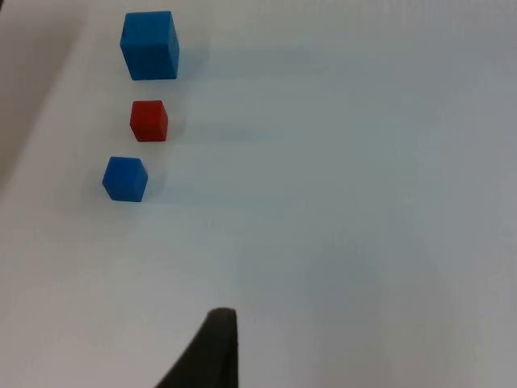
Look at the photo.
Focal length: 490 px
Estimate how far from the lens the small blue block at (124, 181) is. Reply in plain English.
It's roughly 44.1 cm from the lens.

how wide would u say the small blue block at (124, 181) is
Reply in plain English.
Close to 4.2 cm.

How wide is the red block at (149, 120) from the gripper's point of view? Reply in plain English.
Best guess: 3.7 cm.

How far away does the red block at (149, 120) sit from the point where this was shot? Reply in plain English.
Somewhere near 47.8 cm.

